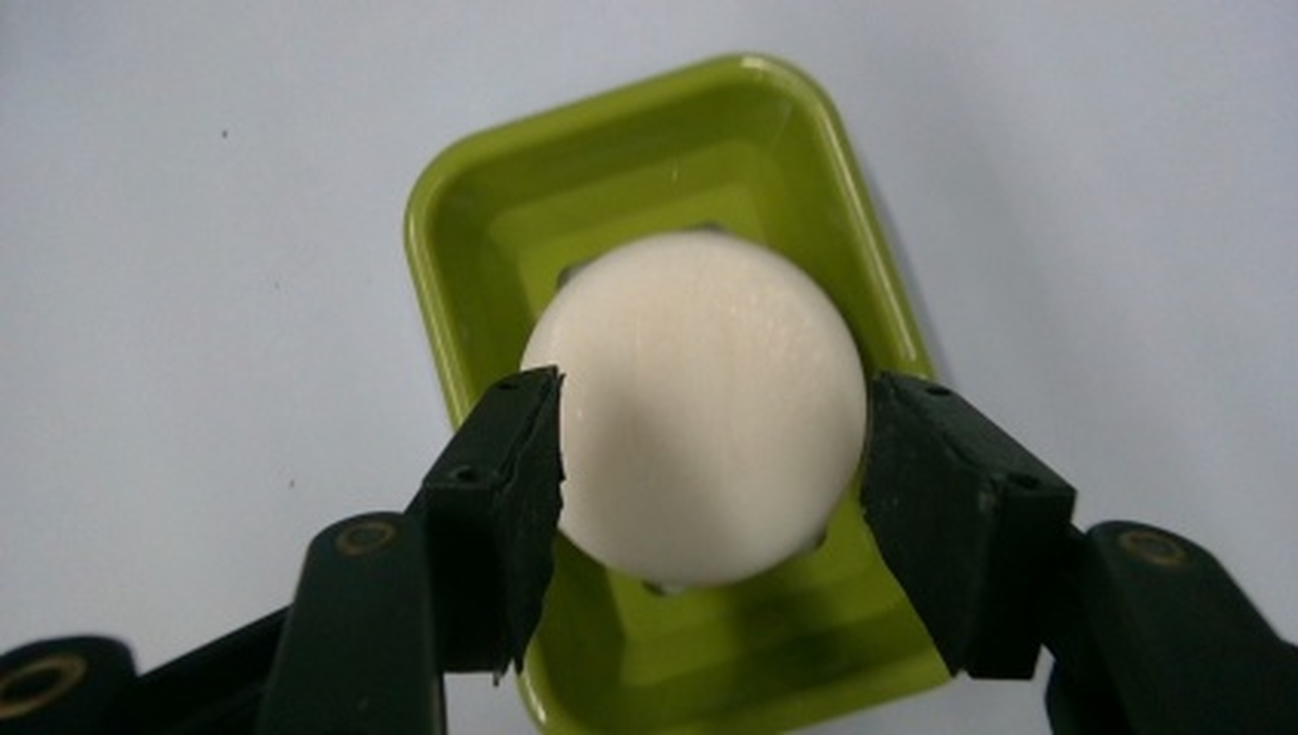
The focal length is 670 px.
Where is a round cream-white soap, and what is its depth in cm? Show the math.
Position in the image: (696, 405)
Edges: (661, 234), (741, 580)
Apparent size = sqrt((741 - 661)^2 + (580 - 234)^2) = 355 px
Actual size ≈ 6.3 cm
Distance from the camera = focal length * actual size / apparent size = 670 * 6.3 / 355 = 11.9 cm
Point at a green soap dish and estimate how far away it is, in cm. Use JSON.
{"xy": [460, 197], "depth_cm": 14.0}
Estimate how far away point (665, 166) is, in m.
0.152
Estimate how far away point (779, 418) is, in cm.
11.6
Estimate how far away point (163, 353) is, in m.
0.174
